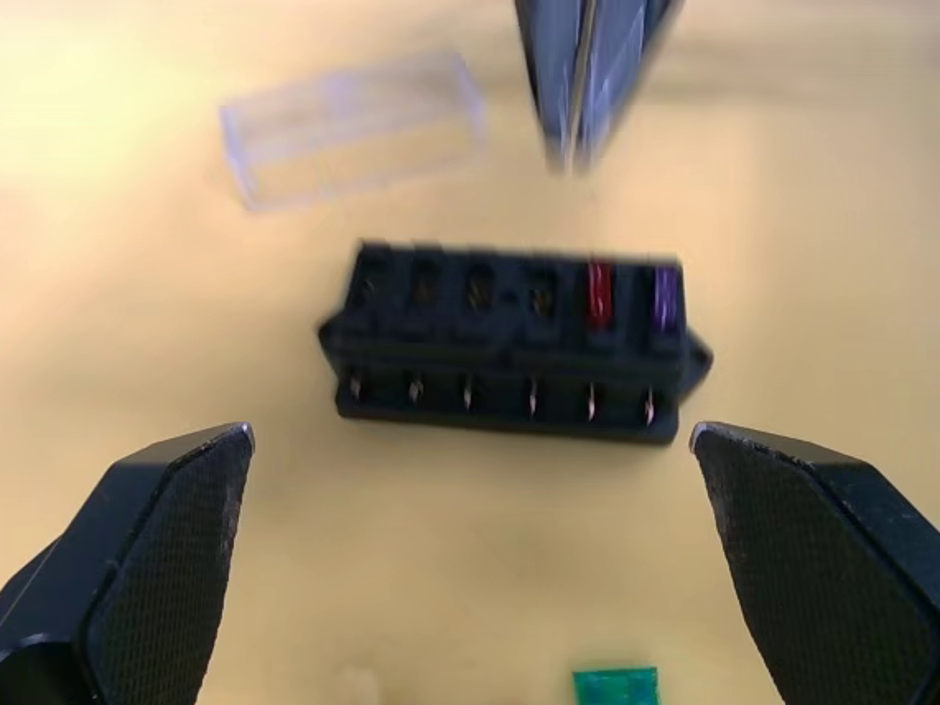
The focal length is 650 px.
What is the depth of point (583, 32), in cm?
10.1
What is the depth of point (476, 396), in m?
0.165
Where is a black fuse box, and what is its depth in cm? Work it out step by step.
Position in the image: (466, 338)
Edge pixels: (508, 429), (523, 252)
Size in the image = √((523 - 508)² + (429 - 252)²) = 178 px
Physical size ≈ 4.5 cm
Distance from the camera = focal length · physical size / size in the image = 650 · 4.5 / 178 = 16.4 cm
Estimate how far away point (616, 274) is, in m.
0.162
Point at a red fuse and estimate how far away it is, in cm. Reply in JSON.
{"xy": [601, 280], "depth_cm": 16.0}
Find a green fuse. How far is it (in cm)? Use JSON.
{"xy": [616, 699], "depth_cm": 13.3}
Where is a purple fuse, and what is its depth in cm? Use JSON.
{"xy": [667, 280], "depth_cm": 15.9}
